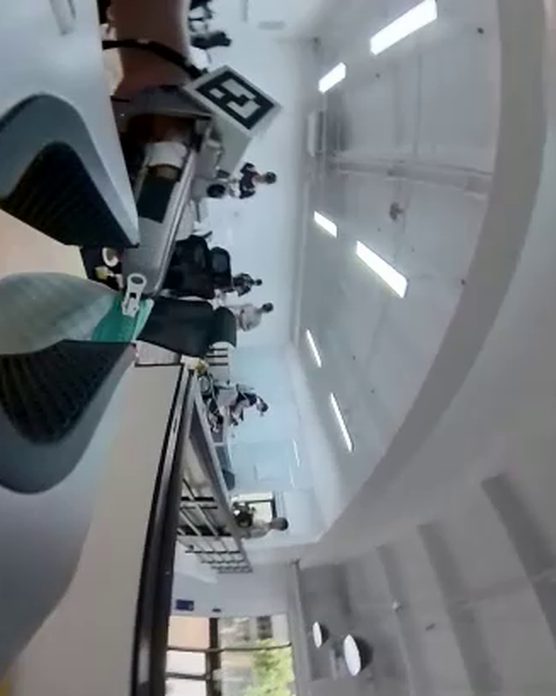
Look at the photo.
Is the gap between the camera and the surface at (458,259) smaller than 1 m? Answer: no
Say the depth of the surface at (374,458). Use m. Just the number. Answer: 5.09
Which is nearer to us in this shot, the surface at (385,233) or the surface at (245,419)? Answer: surface at (385,233)
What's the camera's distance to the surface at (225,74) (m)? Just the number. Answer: 0.13
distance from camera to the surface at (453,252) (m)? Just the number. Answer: 2.63
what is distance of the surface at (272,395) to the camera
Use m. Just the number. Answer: 6.29
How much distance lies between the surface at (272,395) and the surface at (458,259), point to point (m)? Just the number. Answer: 4.82
